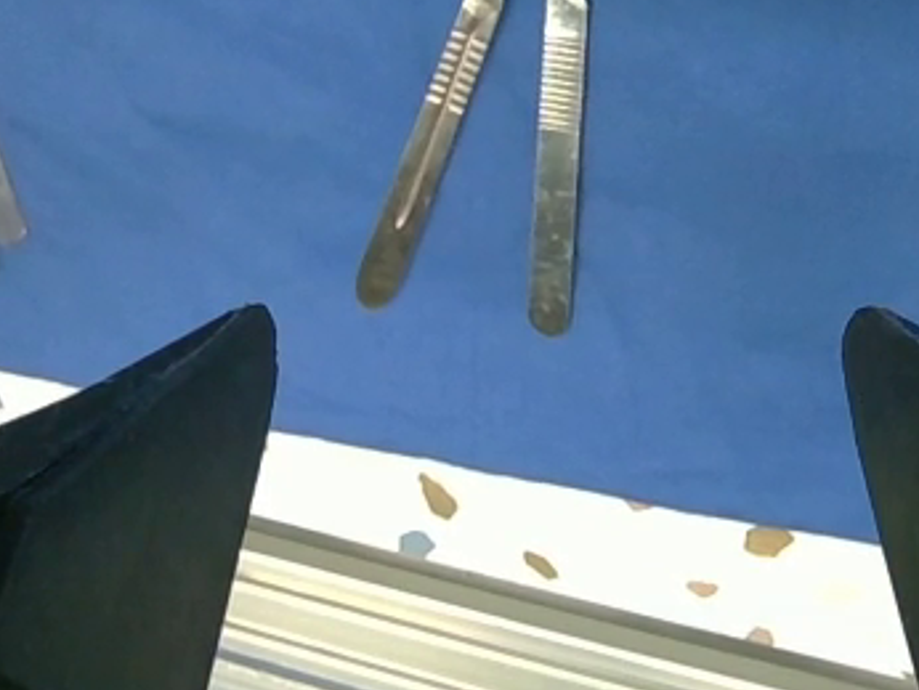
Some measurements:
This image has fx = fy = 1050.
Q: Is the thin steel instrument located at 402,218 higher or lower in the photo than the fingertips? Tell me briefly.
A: In the photo, the thin steel instrument located at 402,218 appears higher than the fingertips.
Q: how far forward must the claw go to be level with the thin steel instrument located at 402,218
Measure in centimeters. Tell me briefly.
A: Around 8.7 cm to go.
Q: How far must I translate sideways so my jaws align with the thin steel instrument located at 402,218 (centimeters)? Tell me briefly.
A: About 4.1 cm to the left.
